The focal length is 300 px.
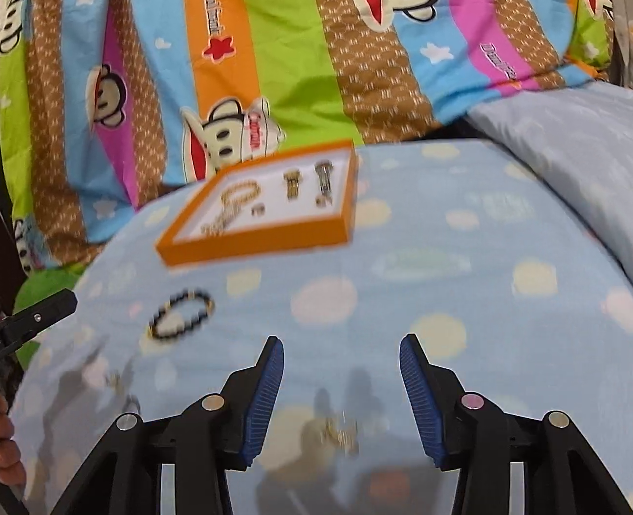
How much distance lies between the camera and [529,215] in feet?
0.743

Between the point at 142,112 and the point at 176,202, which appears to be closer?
the point at 176,202

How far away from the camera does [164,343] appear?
0.231 m

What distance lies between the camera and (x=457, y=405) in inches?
2.70

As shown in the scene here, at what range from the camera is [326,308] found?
21.4cm

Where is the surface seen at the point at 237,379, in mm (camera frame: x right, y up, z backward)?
(-25, -37, -87)

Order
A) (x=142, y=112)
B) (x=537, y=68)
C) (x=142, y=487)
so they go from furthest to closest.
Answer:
(x=142, y=112), (x=537, y=68), (x=142, y=487)

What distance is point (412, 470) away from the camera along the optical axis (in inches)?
4.51

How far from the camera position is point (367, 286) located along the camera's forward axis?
219 mm

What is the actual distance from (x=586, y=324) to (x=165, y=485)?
29.0cm

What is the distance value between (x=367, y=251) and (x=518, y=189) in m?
0.181

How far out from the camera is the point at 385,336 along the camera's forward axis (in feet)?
0.596

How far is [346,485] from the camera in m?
0.118

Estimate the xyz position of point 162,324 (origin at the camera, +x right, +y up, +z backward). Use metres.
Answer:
(-0.144, -0.060, -0.250)

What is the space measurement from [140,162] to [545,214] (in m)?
0.768

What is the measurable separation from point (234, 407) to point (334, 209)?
0.860 feet

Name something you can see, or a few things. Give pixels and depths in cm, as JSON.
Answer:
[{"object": "tray", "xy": [262, 246], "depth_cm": 27.6}]

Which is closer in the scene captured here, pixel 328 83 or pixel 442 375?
pixel 442 375
